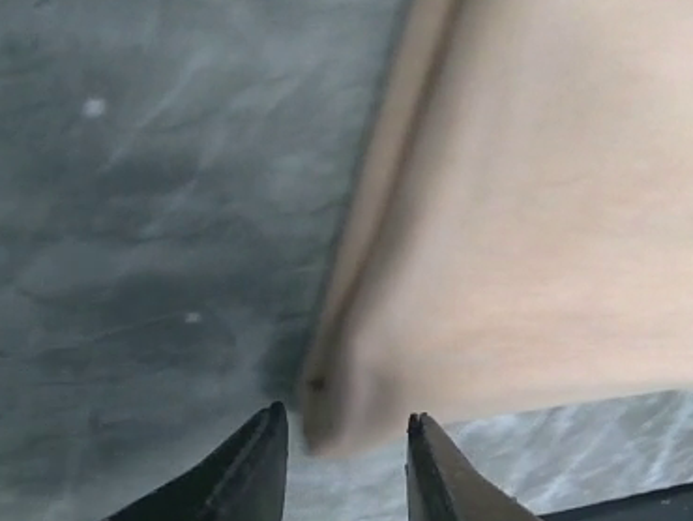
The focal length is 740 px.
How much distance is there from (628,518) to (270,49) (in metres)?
0.267

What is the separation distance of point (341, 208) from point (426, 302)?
0.031m

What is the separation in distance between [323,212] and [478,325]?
0.054m

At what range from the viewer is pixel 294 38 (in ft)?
0.411

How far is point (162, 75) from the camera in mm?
117

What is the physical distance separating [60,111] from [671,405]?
243mm

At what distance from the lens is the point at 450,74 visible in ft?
0.472

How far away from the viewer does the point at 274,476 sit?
0.125 metres

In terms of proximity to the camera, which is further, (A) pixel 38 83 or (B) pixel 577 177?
(B) pixel 577 177

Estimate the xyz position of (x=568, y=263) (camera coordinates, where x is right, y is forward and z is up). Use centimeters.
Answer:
(5.5, 18.1, -0.1)

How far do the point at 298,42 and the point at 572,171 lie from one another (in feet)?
0.242

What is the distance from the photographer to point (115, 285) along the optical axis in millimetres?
130

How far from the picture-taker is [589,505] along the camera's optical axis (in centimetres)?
27.9

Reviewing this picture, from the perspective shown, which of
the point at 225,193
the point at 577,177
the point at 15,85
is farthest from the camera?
the point at 577,177

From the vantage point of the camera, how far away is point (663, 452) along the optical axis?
29.1 centimetres

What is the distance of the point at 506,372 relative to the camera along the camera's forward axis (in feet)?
0.616

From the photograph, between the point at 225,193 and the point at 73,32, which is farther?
the point at 225,193

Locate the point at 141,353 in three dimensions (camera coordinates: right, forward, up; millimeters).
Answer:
(-39, 140, -18)

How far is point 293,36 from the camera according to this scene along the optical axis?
0.125 m

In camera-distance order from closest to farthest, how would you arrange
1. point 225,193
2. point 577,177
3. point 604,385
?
1. point 225,193
2. point 577,177
3. point 604,385

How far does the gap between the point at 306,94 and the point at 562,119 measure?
2.37 inches

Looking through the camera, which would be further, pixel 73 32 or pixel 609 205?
pixel 609 205

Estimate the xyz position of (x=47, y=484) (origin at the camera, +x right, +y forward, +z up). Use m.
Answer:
(-0.059, 0.143, -0.044)
